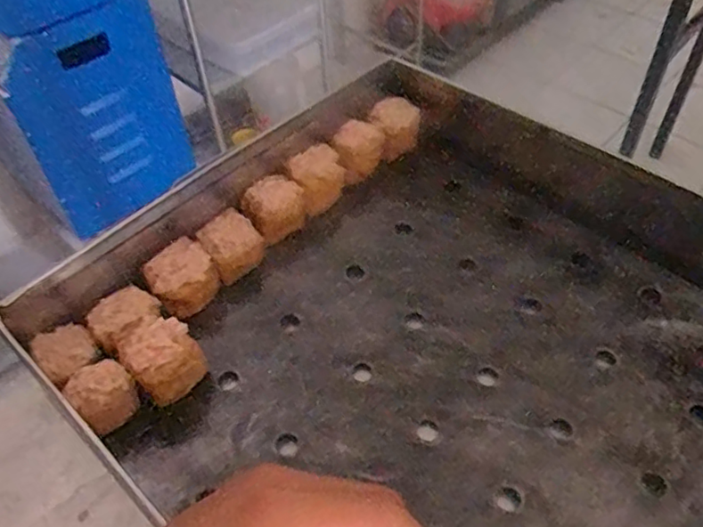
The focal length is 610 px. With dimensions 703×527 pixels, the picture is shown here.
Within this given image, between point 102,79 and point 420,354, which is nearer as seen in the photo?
point 420,354

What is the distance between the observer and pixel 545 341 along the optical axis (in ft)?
1.510

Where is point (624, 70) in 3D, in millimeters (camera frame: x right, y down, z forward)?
(1011, -716, 2259)

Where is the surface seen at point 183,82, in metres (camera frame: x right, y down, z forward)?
(-0.408, -0.442, 1.482)

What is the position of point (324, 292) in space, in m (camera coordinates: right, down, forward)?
(-0.022, 0.024, 0.496)

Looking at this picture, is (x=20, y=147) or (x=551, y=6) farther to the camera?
(x=551, y=6)

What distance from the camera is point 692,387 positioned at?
0.426 meters

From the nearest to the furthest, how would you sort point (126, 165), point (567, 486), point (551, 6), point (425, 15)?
point (567, 486) < point (126, 165) < point (425, 15) < point (551, 6)

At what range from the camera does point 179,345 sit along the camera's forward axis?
0.409 meters

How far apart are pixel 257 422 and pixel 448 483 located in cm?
13.6

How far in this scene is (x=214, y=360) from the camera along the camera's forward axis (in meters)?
0.455

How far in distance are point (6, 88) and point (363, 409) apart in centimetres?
99.6

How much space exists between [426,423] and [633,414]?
0.141m

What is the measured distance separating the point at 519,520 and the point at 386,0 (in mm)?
1970

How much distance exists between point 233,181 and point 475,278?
0.212m

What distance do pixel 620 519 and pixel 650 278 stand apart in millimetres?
202

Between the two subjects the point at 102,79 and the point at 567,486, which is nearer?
the point at 567,486

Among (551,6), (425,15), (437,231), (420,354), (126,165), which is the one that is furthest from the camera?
(551,6)

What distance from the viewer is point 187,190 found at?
457 mm

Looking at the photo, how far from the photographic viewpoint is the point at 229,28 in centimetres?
137.7

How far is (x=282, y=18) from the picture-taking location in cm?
142.9

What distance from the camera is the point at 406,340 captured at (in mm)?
469

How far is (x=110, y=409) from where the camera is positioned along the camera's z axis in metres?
0.401
